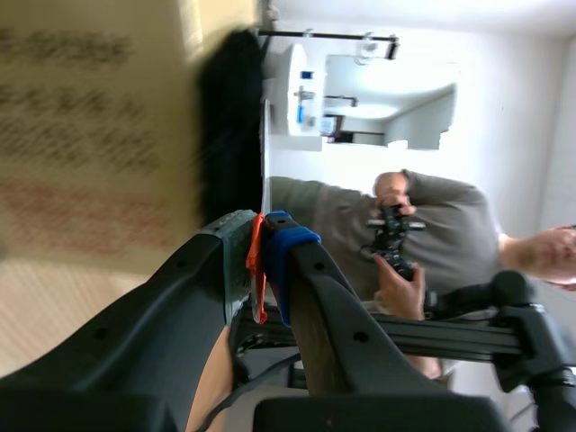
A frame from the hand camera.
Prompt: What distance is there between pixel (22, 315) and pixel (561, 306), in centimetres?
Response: roughly 263.9 cm

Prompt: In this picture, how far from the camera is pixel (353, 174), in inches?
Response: It's 97.0 in away.

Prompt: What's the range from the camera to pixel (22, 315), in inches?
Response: Maybe 7.0 in.

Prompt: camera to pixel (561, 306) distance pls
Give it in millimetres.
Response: Pixel (561, 306) sits about 2088 mm away.

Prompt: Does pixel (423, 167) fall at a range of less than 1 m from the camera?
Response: Nope.

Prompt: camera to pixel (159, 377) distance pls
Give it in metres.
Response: Maybe 0.069 m.

